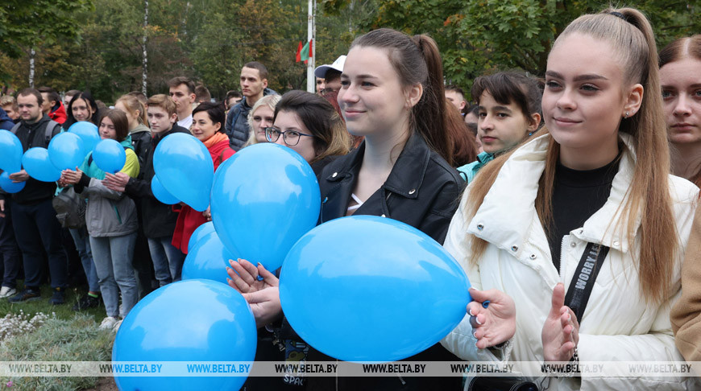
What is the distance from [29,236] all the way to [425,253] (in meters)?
6.33

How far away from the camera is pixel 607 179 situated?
67.4 inches

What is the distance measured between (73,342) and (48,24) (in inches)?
462

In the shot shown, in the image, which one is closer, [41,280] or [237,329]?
[237,329]

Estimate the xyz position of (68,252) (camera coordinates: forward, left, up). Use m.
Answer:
(6.45, 3.47, -0.70)

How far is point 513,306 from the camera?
1513 millimetres

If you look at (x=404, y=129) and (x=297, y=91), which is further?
(x=297, y=91)

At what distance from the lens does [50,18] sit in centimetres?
1318

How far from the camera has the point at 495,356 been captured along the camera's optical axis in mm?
1586

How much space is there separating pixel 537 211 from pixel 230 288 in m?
1.11

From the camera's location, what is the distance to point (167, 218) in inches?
194

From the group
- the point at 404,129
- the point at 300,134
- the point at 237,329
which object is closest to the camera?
the point at 237,329

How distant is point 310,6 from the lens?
63.5 ft

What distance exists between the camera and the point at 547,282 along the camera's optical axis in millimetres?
1581

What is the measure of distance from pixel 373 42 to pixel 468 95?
25.2ft

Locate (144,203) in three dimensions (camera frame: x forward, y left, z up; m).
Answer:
(4.98, 1.95, -0.08)

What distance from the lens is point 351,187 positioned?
222 cm

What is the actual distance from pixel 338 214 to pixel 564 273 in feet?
3.03

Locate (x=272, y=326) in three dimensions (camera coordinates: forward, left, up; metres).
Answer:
(2.26, 0.33, -0.56)

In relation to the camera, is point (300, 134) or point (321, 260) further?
point (300, 134)

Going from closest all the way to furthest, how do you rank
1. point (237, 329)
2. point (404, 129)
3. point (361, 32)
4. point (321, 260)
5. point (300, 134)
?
point (321, 260)
point (237, 329)
point (404, 129)
point (300, 134)
point (361, 32)

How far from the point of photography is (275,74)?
109ft

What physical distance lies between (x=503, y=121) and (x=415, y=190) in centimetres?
152
